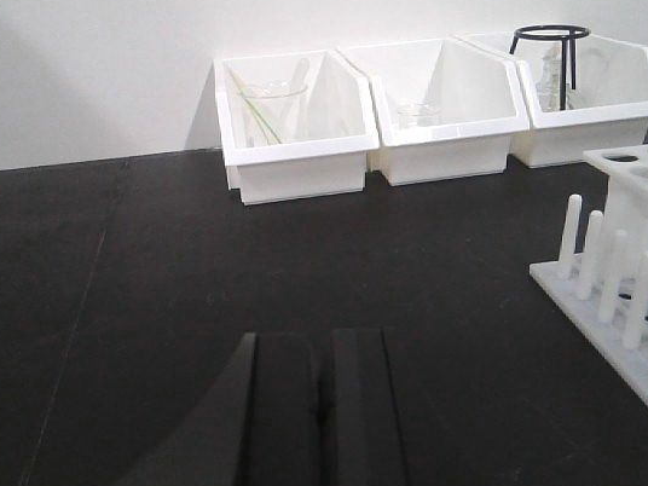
<question>Which object has the greater depth, the point at (462, 370) or the point at (244, 58)?
Options: the point at (462, 370) | the point at (244, 58)</question>
<answer>the point at (244, 58)</answer>
<question>distance camera the point at (289, 21)
Options: 37.3 centimeters | 76.0 centimeters</question>
<answer>76.0 centimeters</answer>
<question>If I'm looking through this camera, how far away is the point at (16, 438)?
Options: 75.4 centimeters | 35.7 centimeters</question>
<answer>35.7 centimeters</answer>
<question>How far do you reckon the point at (580, 179) is from the point at (294, 38)?
Options: 22.2 centimeters | 39.3 centimeters</question>
<answer>39.3 centimeters</answer>
<question>Is the point at (294, 38) nearer than 110 centimeters to the camera or not?
Options: No | Yes</question>
<answer>Yes</answer>
<question>distance from camera to the point at (21, 221)?
Options: 35.2 centimeters | 63.0 centimeters</question>
<answer>63.0 centimeters</answer>
<question>Let me check the distance from the point at (21, 221) to the point at (462, 370).
Options: 48.7 centimeters | 74.2 centimeters | 31.9 centimeters | 20.9 centimeters</question>
<answer>48.7 centimeters</answer>
